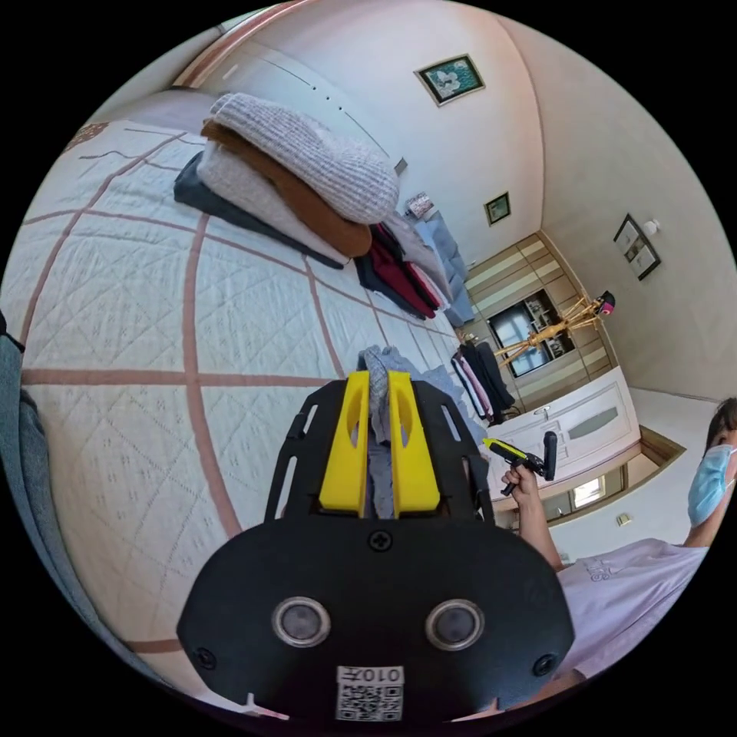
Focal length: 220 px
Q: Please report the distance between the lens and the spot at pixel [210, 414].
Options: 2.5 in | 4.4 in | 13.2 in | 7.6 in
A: 7.6 in
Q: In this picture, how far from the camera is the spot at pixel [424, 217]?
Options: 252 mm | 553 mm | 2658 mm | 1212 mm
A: 2658 mm
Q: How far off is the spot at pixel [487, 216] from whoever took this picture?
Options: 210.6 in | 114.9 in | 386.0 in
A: 114.9 in
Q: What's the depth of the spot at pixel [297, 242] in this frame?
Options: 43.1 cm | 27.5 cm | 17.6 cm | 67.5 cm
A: 43.1 cm
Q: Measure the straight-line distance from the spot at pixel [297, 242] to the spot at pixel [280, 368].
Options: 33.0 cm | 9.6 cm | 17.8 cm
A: 33.0 cm
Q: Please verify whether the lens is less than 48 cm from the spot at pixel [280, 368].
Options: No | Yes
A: Yes
